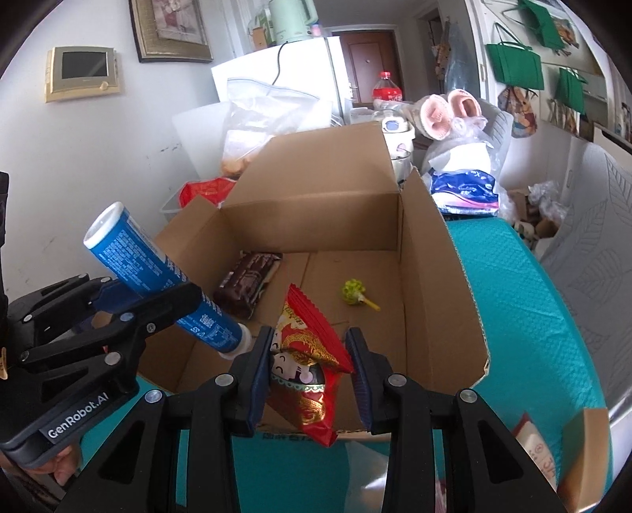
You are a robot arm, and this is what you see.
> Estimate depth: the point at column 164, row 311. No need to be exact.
Approximately 10 centimetres.
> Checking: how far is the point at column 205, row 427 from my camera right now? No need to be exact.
5 centimetres from the camera.
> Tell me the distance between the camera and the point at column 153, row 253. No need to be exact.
Looks like 11 centimetres.
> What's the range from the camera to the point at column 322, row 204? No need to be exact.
The depth is 28 centimetres.
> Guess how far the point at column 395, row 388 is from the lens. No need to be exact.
Estimated at 7 centimetres.
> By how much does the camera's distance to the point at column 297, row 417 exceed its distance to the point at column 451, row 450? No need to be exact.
Around 4 centimetres, I think.
